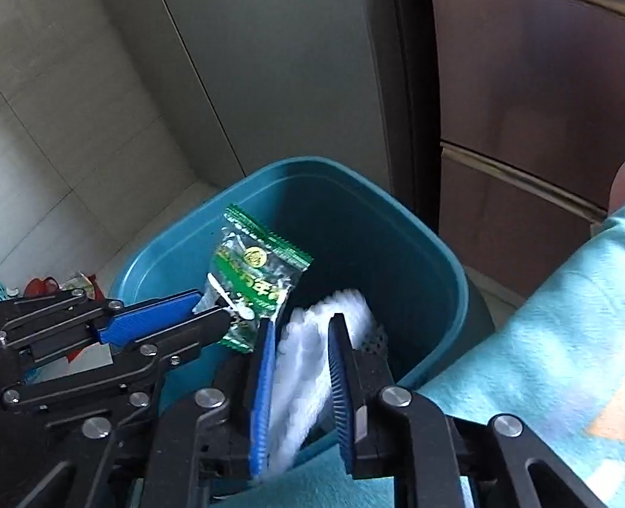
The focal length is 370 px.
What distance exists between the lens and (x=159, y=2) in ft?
2.078

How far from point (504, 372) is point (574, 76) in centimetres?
43.4

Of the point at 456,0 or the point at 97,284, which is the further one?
the point at 97,284

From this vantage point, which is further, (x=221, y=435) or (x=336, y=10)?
(x=336, y=10)

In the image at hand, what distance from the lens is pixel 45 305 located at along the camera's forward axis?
15.2 centimetres

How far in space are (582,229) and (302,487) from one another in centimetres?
59.1

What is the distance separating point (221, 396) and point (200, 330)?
90 millimetres

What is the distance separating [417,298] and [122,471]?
0.662 feet

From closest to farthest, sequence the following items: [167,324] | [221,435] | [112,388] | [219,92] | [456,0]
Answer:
[221,435], [112,388], [167,324], [456,0], [219,92]

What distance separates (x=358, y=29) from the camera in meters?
0.418

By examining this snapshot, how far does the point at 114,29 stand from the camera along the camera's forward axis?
88.5 centimetres

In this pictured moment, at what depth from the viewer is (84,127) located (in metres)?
0.988

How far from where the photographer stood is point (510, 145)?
0.491m

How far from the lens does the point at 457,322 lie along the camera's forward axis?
0.555 feet

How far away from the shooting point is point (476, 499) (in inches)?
2.34

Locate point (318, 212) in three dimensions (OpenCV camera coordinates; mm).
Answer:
(5, -32, 288)

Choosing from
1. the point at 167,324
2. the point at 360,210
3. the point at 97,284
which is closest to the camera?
the point at 167,324

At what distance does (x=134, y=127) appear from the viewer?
1.122m

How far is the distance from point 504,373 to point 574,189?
19.70 inches

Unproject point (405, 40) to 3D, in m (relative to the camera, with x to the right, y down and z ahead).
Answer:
(0.140, -0.310, 0.462)

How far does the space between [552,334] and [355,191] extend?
16.6cm

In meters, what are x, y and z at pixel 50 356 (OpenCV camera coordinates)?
(-0.123, 0.050, 0.138)

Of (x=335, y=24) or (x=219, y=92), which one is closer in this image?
(x=335, y=24)
